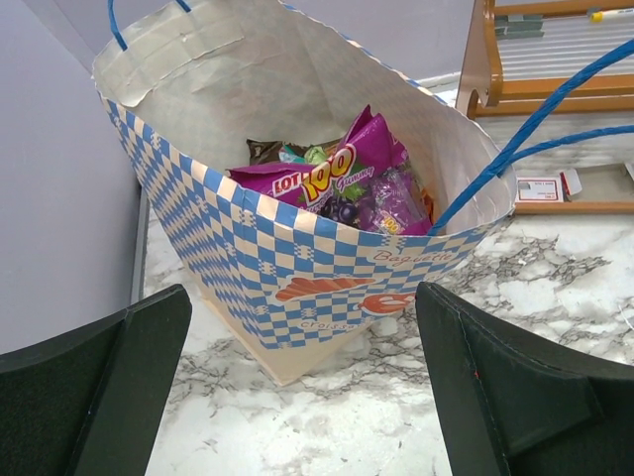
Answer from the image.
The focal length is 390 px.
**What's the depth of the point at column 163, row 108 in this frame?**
389 millimetres

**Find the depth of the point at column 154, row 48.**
360 millimetres

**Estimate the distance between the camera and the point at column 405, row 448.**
367 millimetres

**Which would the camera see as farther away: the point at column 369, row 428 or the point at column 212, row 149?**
the point at column 212, row 149

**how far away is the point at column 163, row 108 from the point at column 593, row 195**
498 millimetres

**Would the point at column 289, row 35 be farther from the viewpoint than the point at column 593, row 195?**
nope

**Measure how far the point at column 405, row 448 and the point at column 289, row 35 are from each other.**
411 millimetres

